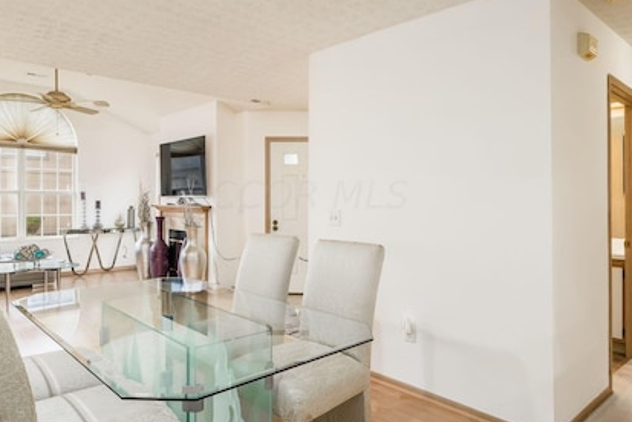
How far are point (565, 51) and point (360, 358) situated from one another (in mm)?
1886

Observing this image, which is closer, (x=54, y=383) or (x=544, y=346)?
(x=54, y=383)

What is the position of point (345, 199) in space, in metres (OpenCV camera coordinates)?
(0.20, -0.09, 3.32)

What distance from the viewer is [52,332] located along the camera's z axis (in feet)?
6.90

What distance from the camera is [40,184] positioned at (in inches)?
288

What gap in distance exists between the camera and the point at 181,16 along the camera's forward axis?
2.74m

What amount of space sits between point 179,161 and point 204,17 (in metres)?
4.08

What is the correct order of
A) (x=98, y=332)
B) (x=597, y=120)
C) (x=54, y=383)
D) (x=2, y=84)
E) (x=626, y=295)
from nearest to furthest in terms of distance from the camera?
(x=54, y=383), (x=98, y=332), (x=597, y=120), (x=626, y=295), (x=2, y=84)

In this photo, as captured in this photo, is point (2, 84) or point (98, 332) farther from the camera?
point (2, 84)

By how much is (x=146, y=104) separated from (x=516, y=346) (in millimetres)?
5942

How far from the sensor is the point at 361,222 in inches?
126

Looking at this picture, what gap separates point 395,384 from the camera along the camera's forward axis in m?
3.01

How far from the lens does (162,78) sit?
13.6 feet

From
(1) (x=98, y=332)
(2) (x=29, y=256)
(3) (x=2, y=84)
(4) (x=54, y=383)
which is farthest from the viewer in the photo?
(3) (x=2, y=84)

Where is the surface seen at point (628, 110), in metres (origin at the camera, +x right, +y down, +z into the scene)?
(2.32, -0.75, 3.49)

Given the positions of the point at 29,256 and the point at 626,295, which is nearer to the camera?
the point at 626,295

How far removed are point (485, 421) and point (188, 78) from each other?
3480 mm

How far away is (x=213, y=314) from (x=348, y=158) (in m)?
1.42

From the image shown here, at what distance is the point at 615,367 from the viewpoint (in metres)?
3.47

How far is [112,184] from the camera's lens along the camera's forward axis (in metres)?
7.80

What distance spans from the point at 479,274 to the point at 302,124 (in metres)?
3.86

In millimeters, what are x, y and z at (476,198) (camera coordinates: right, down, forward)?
(885, -75, 2587)

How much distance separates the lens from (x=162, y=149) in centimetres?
698
